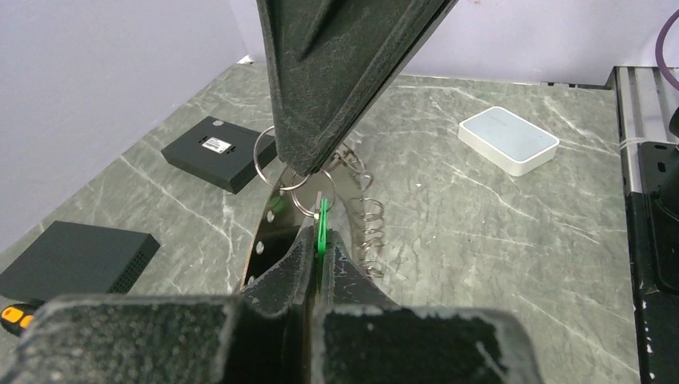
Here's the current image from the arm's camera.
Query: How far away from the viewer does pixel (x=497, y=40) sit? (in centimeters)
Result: 56.3
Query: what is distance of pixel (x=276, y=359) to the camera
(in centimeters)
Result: 5.3
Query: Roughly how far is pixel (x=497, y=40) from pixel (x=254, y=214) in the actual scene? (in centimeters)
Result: 47.8
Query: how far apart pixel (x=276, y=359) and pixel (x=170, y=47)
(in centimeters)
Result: 71.2
